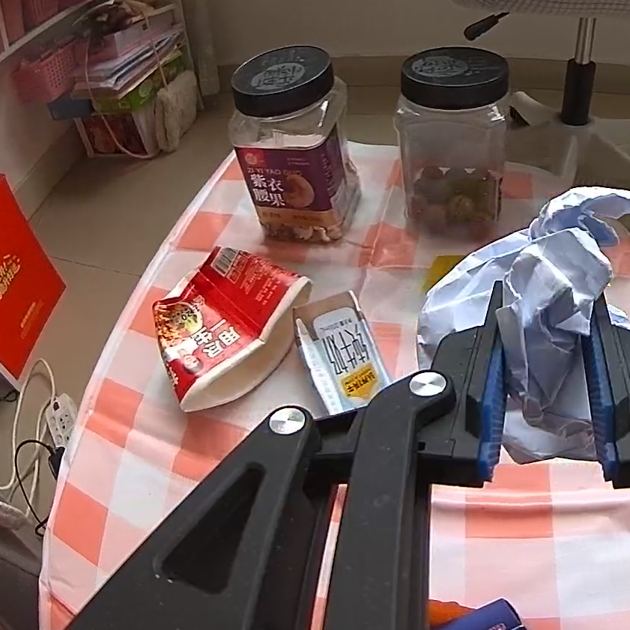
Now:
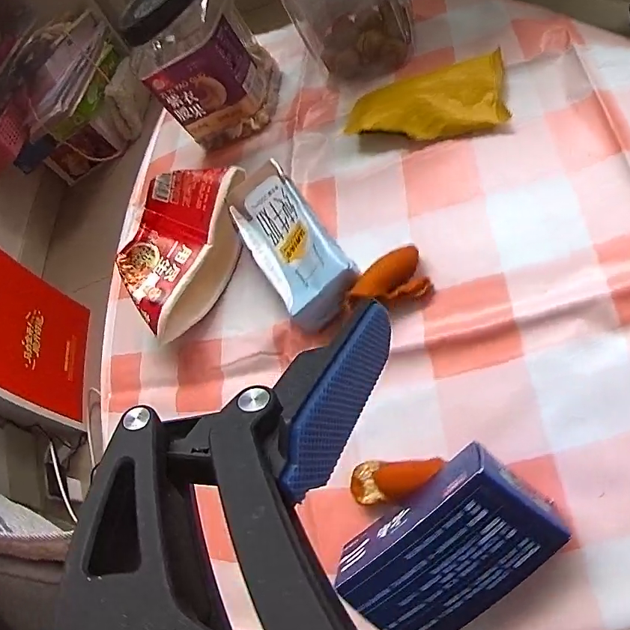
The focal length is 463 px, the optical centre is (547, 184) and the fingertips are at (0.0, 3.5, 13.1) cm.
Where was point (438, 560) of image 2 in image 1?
out of view
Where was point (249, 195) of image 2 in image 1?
[320, 316]
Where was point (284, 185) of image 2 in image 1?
[359, 322]
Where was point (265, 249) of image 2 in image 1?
[325, 373]
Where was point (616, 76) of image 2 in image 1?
out of view
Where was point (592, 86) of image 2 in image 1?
out of view
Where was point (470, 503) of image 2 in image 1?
out of view
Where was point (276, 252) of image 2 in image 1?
[336, 381]
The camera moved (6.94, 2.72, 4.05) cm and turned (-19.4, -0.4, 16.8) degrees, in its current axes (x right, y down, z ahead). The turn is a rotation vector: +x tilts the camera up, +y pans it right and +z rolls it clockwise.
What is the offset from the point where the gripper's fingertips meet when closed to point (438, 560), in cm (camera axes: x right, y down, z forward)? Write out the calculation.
In image 1: out of view, so can't triangulate
Depth ≈ 14.6 cm
Right of the camera ≈ -4.7 cm
Down from the camera ≈ 16.2 cm
From the fingertips = (right, down, depth) - fingertips = (-4.7, 16.2, 14.6) - (0.0, 3.5, 13.1) = (-4.7, 12.7, 1.5) cm
Between the fingers? no
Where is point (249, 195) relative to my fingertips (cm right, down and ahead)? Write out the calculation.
In image 1: (320, 316)
Lens distortion: too large to triangulate
Depth ≈ 28.1 cm
Right of the camera ≈ -21.3 cm
Down from the camera ≈ 0.8 cm
From the fingertips = (right, down, depth) - fingertips = (-21.3, 0.8, 28.1) - (0.0, 3.5, 13.1) = (-21.3, -2.7, 15.0) cm
Between the fingers? no
